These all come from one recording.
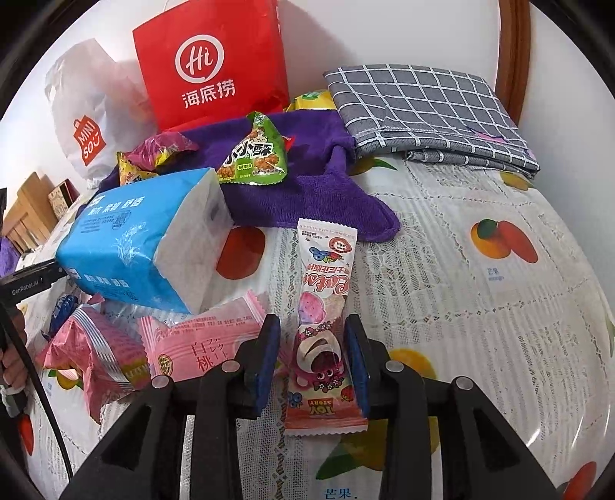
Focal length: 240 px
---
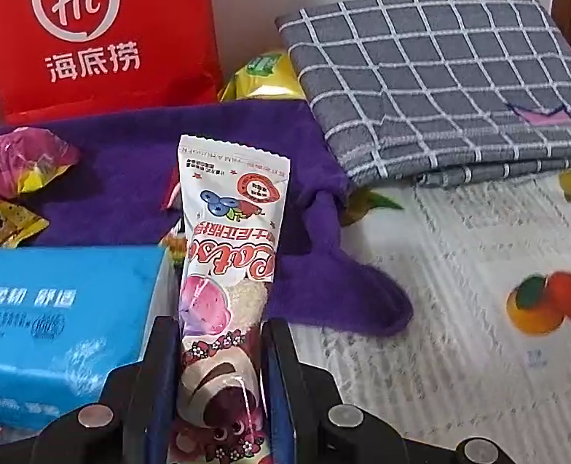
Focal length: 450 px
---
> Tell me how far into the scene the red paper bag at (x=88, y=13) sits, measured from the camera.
32.9 cm
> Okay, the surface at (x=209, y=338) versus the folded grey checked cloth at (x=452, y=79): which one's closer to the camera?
the surface at (x=209, y=338)
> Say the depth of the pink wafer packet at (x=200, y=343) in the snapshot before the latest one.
10.3 cm
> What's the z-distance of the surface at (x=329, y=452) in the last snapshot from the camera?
7.6 cm
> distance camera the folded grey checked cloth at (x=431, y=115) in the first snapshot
26.2 cm
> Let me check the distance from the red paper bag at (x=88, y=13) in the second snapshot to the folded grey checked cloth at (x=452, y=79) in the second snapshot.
34.4 cm
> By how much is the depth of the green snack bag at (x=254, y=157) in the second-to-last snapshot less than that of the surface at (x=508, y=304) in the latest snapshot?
9.7 cm
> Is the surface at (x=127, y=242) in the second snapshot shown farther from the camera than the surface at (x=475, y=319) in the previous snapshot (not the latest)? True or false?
true
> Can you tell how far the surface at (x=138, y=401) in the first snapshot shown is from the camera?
5.0 cm
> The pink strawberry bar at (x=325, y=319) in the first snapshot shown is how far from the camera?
10.8 cm
